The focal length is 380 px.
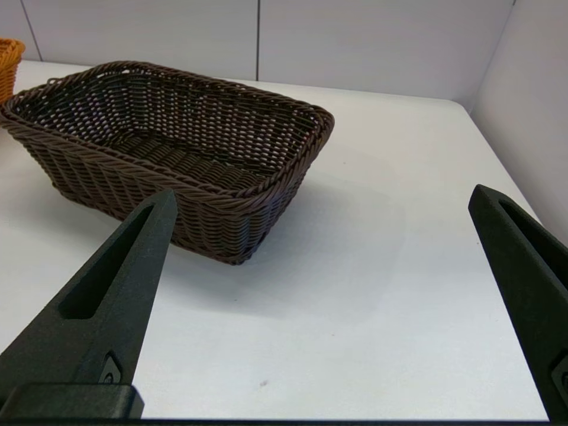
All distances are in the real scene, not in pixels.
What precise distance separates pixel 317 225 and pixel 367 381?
0.17 m

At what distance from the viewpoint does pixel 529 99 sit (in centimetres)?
53.0

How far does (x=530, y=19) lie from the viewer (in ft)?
1.78

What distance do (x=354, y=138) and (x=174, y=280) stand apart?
0.34 m

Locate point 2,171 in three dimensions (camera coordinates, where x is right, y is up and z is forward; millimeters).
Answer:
(-329, 48, 445)

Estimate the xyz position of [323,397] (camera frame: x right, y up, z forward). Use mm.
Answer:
(27, -126, 258)

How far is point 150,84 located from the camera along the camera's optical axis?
1.535 ft

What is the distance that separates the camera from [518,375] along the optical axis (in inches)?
10.93

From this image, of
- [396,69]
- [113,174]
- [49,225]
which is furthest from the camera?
[396,69]

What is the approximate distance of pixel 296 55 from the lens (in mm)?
666

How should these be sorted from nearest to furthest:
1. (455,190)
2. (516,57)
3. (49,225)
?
1. (49,225)
2. (455,190)
3. (516,57)

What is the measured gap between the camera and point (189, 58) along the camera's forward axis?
2.257 ft

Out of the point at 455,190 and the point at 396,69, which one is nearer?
the point at 455,190

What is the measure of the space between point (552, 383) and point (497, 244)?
0.04 meters

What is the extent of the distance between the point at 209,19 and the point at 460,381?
0.63 m

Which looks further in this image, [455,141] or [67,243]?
[455,141]

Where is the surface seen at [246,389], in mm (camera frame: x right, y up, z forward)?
(-26, -120, 259)

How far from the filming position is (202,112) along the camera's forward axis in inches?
18.17

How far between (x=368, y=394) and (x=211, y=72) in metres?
0.61

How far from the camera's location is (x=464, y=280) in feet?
1.15

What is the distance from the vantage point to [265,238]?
0.38m

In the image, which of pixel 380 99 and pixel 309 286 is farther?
pixel 380 99

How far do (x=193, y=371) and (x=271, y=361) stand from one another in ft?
0.18
